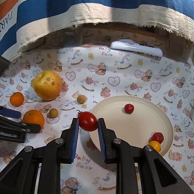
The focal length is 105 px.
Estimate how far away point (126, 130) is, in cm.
20.3
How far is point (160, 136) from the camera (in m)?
0.156
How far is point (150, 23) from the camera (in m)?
0.152
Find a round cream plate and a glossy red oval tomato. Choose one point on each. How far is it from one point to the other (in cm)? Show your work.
Round cream plate: pixel (139, 127), depth ~ 20.5 cm
Glossy red oval tomato: pixel (87, 121), depth ~ 11.7 cm
Difference across the image ~ 12.2 cm
Depth difference = 20.5 - 11.7 = 8.8 cm
Straight-line distance = sqrt(difference across the image**2 + depth difference**2) = sqrt(12.2**2 + 8.8**2) = 15.0 cm
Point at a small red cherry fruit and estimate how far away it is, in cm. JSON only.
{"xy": [128, 108], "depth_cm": 24.0}
